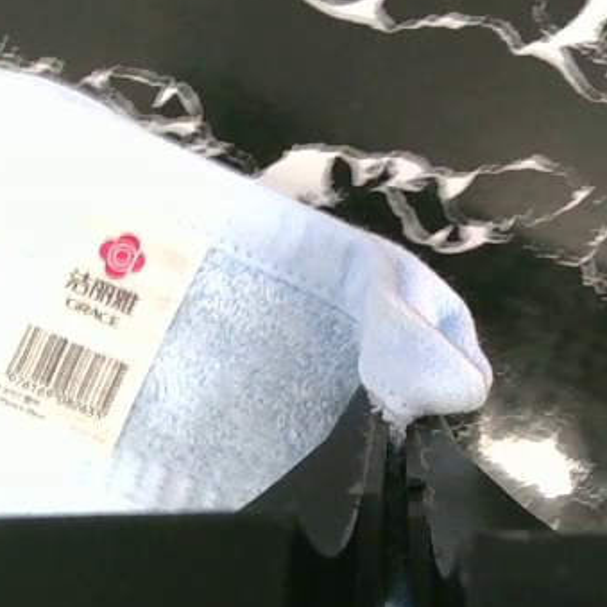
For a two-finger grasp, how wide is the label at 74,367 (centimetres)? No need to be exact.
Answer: Approximately 3 centimetres.
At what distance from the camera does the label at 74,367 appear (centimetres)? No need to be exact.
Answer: Approximately 15 centimetres.
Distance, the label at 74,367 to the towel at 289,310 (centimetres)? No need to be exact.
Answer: Approximately 5 centimetres.
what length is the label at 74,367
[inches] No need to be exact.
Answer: Approximately 2 inches.
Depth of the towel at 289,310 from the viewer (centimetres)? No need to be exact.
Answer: Approximately 15 centimetres.
